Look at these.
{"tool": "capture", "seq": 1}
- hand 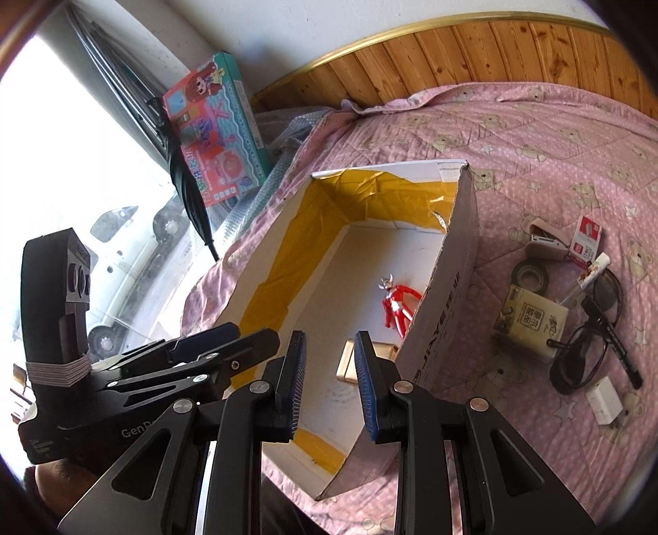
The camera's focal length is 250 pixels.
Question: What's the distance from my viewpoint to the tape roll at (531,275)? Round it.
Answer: 22 cm

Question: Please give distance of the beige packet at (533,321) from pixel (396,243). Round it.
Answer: 22 cm

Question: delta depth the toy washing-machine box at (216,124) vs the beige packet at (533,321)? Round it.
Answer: 47 cm

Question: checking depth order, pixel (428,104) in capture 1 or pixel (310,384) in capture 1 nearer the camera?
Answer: pixel (310,384) in capture 1

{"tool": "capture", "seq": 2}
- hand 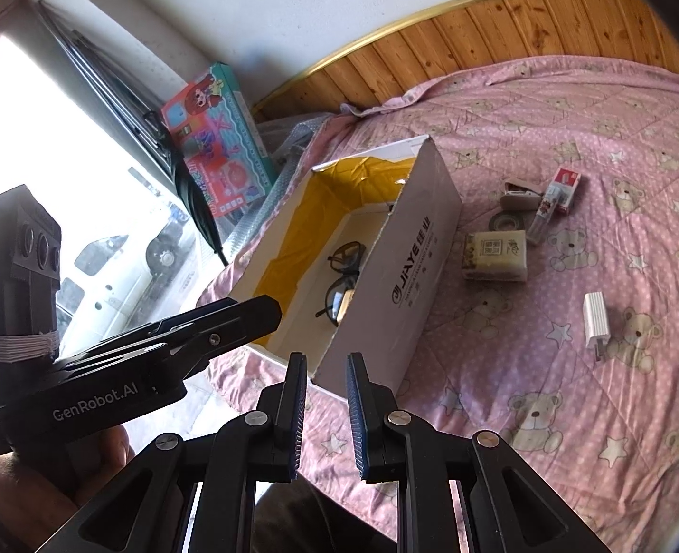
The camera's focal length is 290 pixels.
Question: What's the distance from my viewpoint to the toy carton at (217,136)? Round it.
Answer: 81 cm

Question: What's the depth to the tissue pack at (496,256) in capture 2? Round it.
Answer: 28 cm

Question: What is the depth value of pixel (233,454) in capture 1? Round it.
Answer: 5 cm

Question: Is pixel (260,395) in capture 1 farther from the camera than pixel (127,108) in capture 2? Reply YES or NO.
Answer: NO

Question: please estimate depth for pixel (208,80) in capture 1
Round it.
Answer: 56 cm

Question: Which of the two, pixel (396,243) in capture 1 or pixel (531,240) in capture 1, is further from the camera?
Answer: pixel (396,243) in capture 1

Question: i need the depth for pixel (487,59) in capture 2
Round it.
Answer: 47 cm

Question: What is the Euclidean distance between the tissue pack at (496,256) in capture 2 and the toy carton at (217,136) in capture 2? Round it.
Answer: 87 cm

